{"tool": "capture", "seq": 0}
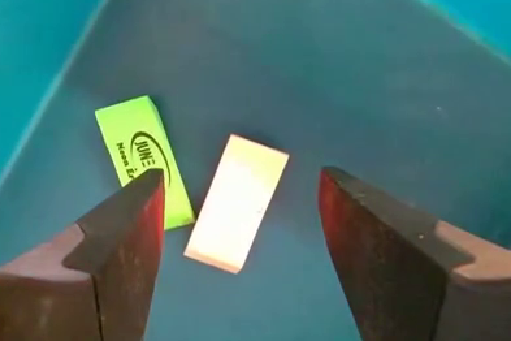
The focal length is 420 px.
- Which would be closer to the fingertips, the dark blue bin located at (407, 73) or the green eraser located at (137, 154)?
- the green eraser
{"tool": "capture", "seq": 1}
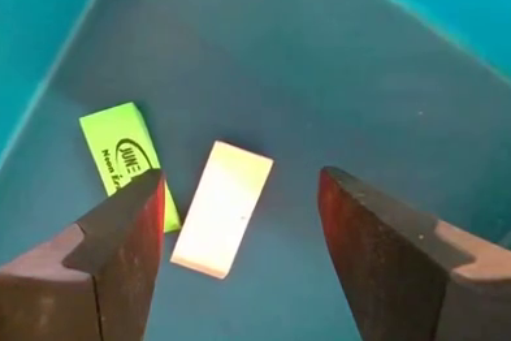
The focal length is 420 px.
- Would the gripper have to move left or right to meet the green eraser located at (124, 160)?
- left
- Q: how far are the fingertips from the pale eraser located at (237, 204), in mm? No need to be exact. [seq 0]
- 41mm
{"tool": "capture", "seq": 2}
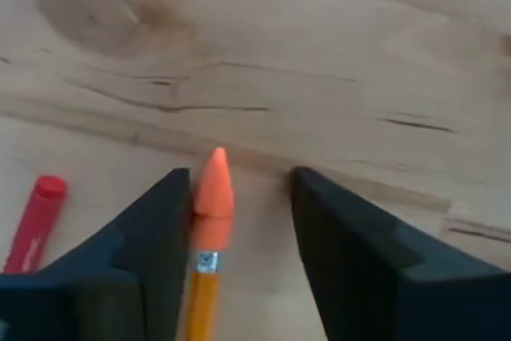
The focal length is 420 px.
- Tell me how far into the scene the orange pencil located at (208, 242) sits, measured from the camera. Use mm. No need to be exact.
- 106mm
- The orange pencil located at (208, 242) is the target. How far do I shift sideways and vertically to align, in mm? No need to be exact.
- left by 10mm, down by 12mm
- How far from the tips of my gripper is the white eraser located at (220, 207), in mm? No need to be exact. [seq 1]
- 41mm
